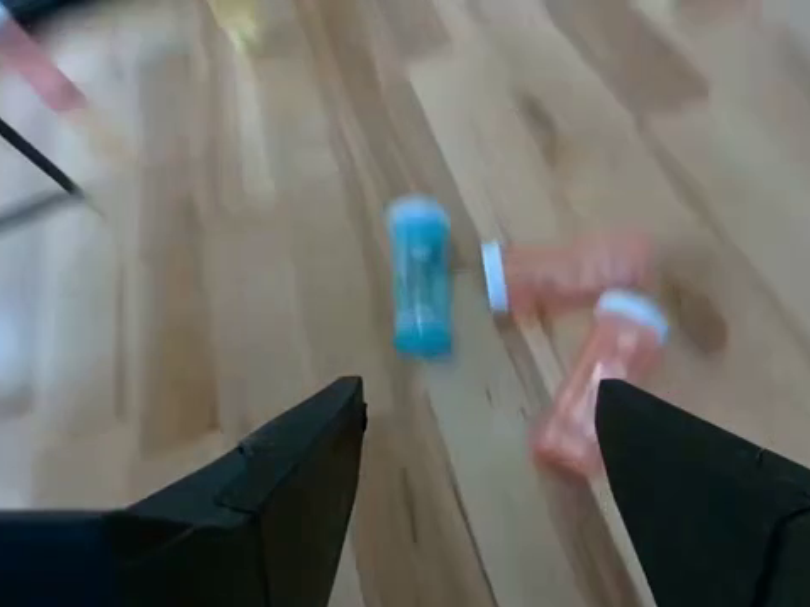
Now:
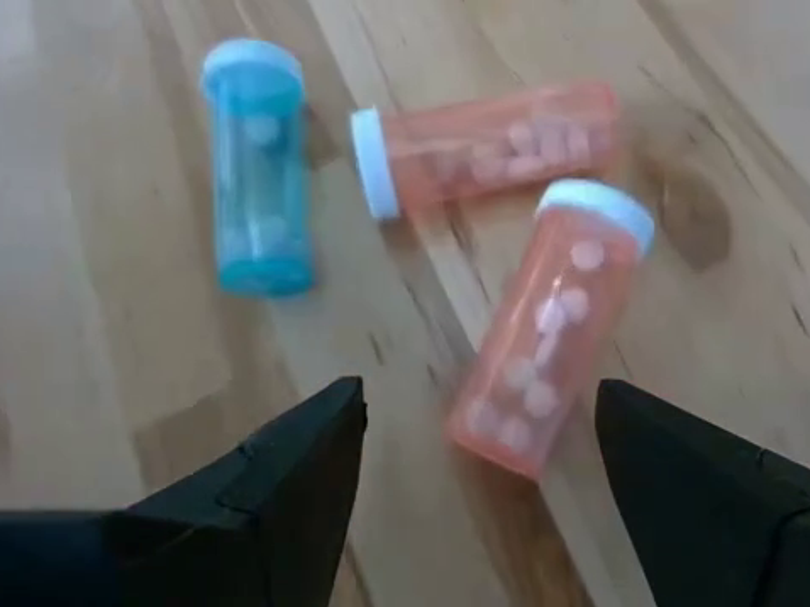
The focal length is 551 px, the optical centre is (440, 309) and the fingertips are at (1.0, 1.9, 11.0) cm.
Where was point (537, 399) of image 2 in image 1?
[591, 429]
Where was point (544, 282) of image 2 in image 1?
[597, 356]
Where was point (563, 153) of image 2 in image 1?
[613, 275]
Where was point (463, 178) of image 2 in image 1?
[550, 288]
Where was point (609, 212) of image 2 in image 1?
[641, 313]
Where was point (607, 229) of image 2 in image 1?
[639, 324]
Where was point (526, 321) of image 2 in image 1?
[585, 379]
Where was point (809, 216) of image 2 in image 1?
[782, 324]
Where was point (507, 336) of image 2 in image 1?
[572, 388]
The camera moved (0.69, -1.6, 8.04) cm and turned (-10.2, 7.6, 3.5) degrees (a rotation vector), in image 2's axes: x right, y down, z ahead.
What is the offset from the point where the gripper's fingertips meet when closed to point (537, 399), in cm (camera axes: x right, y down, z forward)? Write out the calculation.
Match in image 1: (591, 429)
Lens distortion: small
With the camera's turn undone = (591, 429) rotated by (10.2, -7.6, -3.5) degrees = (516, 320)
Disparity in y = 320 - 399 = -79 px
Pixels from centre = 320 - 309 = 11 px
Depth = (focal length * move down - pixels from centre * move ahead) / disparity = (551 * (-1.6) - 11 * 8.04) / (-79) = (-881.6 - 88.44) / (-79) = -970.04 / (-79) = 12.3 cm
Right of the camera = (x - centre x) * depth / focal length = (537 - 440) * 12.3 / 551 = 2.2 cm
Down from the camera = (y - centre y) * depth / focal length = (399 - 309) * 12.3 / 551 = 2.0 cm
Offset = (right, down, depth) - fingertips = (2.2, 2.0, 12.3) - (1.0, 1.9, 11.0) = (1.2, 0.1, 1.3) cm
Between the fingers? maybe
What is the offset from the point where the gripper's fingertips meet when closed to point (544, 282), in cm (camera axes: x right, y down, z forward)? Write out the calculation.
Match in image 1: (597, 356)
Lens distortion: small
With the camera's turn undone = (597, 356) rotated by (10.2, -7.6, -3.5) degrees = (520, 250)
Disparity in y = 250 - 282 = -32 px
Pixels from centre = 250 - 309 = -59 px
Depth = (focal length * move down - pixels from centre * move ahead) / disparity = (551 * (-1.6) - (-59) * 8.04) / (-32) = (-881.6 - (-474.36)) / (-32) = -407.24 / (-32) = 12.7 cm
Right of the camera = (x - centre x) * depth / focal length = (544 - 440) * 12.7 / 551 = 2.4 cm
Down from the camera = (y - centre y) * depth / focal length = (282 - 309) * 12.7 / 551 = -0.6 cm
Offset = (right, down, depth) - fingertips = (2.4, -0.6, 12.7) - (1.0, 1.9, 11.0) = (1.4, -2.5, 1.7) cm
Between the fingers? no
